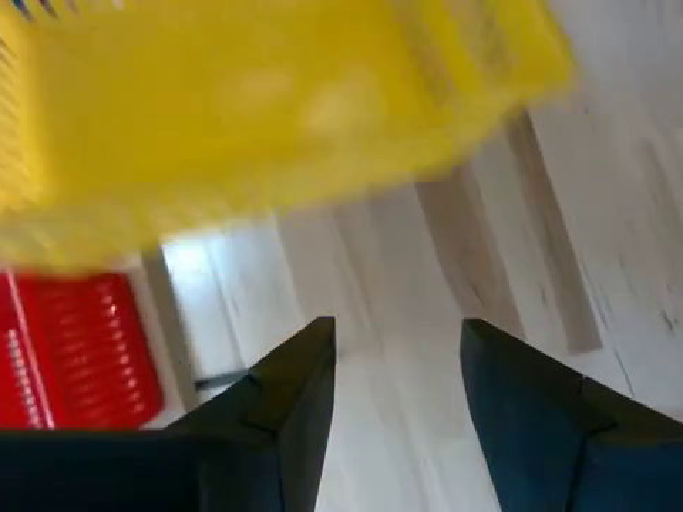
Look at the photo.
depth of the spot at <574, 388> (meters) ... 0.068
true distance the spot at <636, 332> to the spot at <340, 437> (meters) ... 0.248
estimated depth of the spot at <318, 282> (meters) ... 0.394
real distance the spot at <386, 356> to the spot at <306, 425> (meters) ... 0.300
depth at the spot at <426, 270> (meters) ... 0.338
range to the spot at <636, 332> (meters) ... 0.267
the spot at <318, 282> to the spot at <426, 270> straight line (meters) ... 0.100
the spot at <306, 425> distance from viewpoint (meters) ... 0.072
